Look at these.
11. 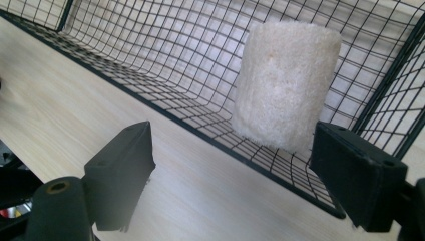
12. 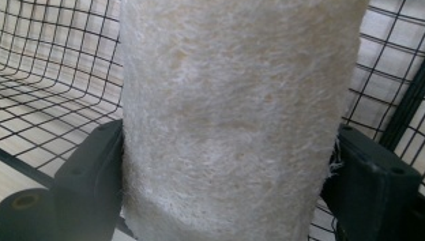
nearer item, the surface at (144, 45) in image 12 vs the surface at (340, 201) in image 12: The surface at (144, 45) in image 12.
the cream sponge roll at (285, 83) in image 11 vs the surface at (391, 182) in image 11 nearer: The surface at (391, 182) in image 11.
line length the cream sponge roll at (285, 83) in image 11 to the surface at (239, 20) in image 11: 10 centimeters.
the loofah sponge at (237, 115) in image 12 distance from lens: 6 centimeters.
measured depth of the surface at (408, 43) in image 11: 16 centimeters.
